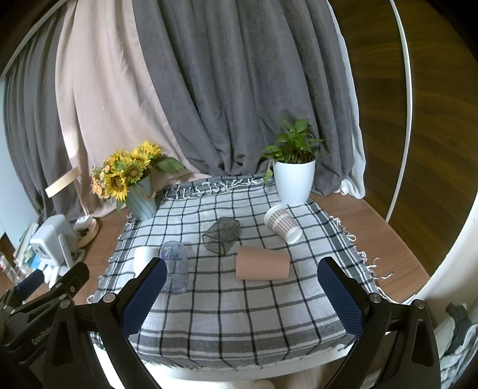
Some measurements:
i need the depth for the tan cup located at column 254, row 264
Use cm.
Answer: 34.8 cm
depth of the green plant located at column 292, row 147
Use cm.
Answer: 52.7 cm
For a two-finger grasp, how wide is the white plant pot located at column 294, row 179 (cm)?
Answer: 12.1 cm
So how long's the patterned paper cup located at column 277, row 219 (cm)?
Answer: 10.8 cm
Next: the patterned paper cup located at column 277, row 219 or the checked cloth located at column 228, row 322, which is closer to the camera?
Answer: The checked cloth
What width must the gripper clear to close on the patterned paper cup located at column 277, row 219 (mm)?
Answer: 60 mm
